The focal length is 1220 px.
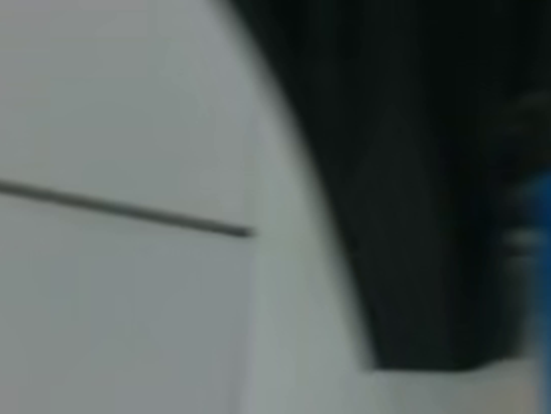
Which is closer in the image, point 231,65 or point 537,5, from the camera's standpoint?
point 537,5

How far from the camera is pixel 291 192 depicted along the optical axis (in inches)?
19.95

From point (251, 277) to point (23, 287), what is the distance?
0.333 ft

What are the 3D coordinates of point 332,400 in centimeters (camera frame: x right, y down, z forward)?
(2.1, 7.3, 45.8)

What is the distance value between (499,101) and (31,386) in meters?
0.408

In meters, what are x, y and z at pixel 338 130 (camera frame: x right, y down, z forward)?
(0.008, -0.010, 0.159)

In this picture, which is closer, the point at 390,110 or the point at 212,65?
the point at 390,110

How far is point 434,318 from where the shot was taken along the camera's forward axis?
0.160 meters

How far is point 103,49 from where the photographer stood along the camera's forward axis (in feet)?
1.942

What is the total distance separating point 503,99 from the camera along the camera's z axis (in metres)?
0.150

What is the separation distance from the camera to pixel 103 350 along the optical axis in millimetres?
541

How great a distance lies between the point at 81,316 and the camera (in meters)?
0.544

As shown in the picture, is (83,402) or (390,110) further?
(83,402)

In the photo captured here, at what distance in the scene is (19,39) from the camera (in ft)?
1.922

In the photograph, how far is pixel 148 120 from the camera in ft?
1.916

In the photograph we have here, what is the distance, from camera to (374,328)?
0.548 feet

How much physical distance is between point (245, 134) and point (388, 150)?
0.397 metres

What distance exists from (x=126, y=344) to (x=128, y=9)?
167 mm

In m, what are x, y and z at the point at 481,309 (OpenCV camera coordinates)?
(0.027, 0.013, 0.159)

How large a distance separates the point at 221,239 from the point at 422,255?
0.402m

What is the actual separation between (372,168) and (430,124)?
1.1 centimetres
